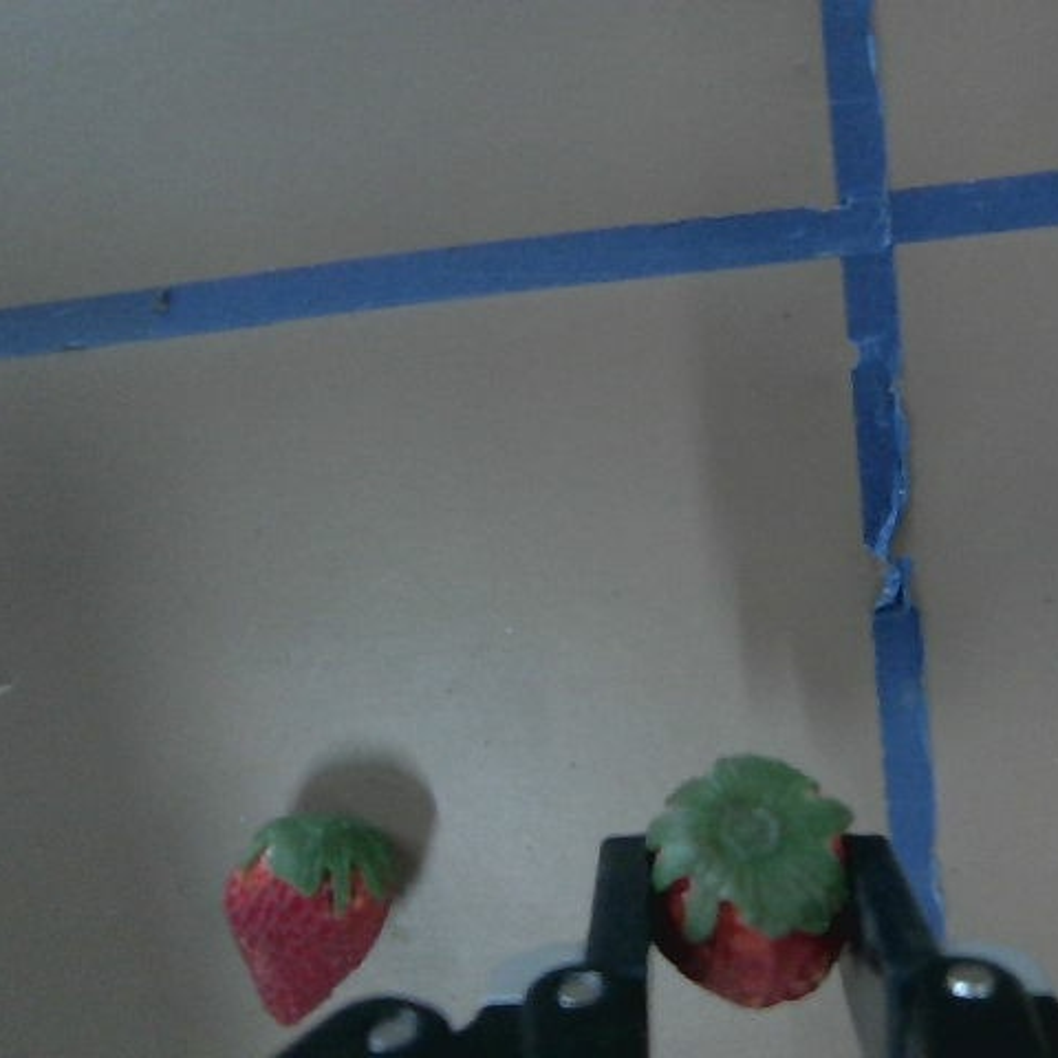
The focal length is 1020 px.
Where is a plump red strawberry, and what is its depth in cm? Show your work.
Location: (307, 893)
Edge pixels: (236, 870), (370, 951)
Span in pixels = √((370 − 236)² + (951 − 870)²) = 157 px
Physical span ≈ 3.0 cm
Depth = focal length × physical span ÷ span in pixels = 1020 × 3.0 ÷ 157 = 19.5 cm
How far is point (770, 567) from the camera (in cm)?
19.6
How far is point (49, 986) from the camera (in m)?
0.221
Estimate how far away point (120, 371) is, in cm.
20.3
